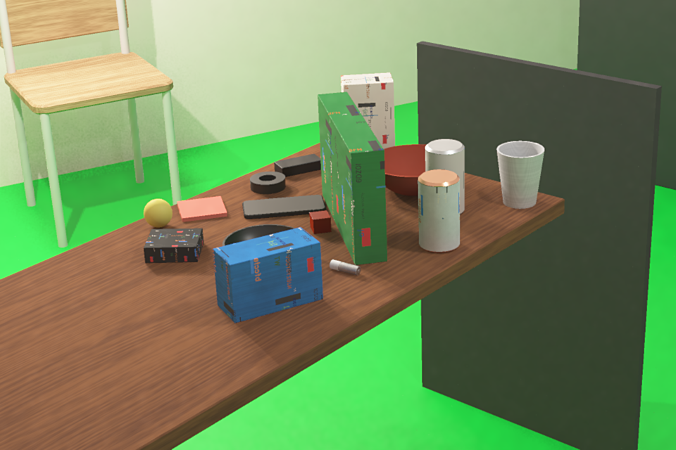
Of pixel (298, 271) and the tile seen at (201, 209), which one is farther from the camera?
the tile seen at (201, 209)
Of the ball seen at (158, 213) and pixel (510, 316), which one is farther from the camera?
pixel (510, 316)
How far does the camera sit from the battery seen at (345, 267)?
1.97 m
